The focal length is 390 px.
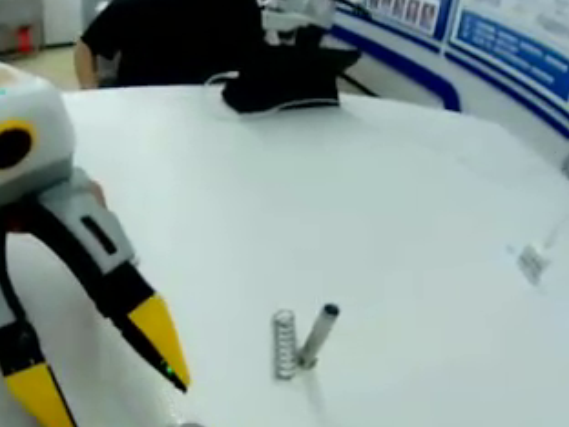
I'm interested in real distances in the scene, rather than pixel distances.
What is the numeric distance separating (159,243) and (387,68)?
3.433m

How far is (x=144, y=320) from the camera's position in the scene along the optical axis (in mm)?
165

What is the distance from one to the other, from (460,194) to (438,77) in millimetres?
2578

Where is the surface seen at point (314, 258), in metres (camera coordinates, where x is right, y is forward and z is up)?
(0.028, 0.352, -0.040)

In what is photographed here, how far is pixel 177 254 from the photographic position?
31.6cm

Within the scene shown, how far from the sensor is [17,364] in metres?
0.123

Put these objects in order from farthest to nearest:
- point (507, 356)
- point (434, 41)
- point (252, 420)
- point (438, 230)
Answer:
point (434, 41) → point (438, 230) → point (507, 356) → point (252, 420)

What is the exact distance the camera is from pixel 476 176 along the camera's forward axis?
620 mm

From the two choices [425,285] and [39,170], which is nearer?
[39,170]

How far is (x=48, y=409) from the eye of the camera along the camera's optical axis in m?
0.121

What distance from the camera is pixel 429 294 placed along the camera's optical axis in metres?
0.347

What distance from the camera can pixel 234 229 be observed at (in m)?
0.360

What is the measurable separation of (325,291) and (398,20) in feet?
11.007

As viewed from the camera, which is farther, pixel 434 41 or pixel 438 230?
pixel 434 41

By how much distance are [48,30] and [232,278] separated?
4.765 metres

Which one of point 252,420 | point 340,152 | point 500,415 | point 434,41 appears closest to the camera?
point 252,420

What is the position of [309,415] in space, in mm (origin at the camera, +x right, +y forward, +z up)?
(22, 226, -129)

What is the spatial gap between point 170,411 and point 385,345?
172mm

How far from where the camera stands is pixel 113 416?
0.191 m

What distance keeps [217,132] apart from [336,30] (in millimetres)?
4032

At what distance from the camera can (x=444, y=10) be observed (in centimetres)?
246.1

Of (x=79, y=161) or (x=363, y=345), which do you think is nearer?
(x=363, y=345)

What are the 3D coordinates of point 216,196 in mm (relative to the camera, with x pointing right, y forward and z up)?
(-71, 397, 18)
